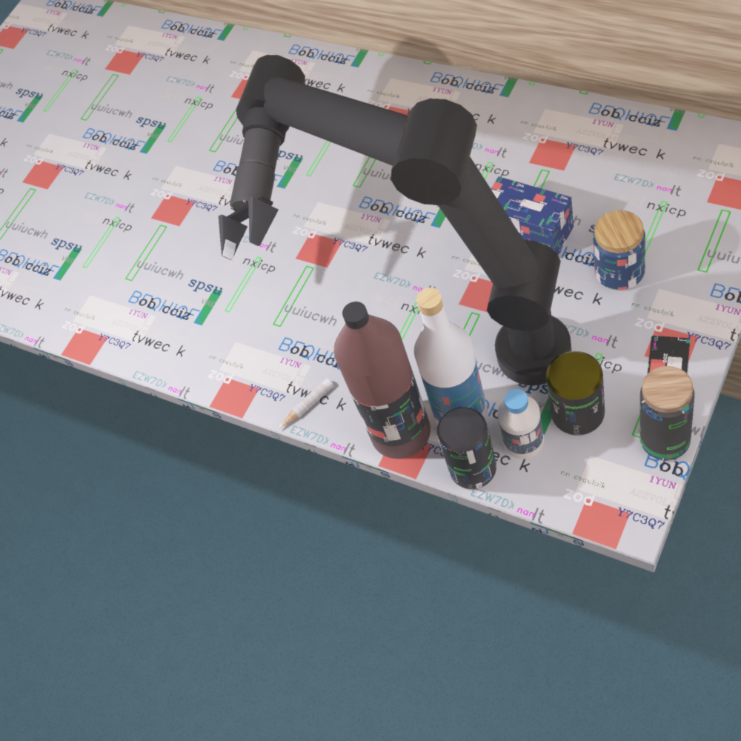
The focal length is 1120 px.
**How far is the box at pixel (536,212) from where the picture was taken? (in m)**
1.66

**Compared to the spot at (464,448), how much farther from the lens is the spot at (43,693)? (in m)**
1.01

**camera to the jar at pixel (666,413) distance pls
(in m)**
1.39

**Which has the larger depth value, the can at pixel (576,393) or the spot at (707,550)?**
spot at (707,550)

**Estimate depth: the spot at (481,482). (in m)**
1.52

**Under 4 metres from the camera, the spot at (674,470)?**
Yes.

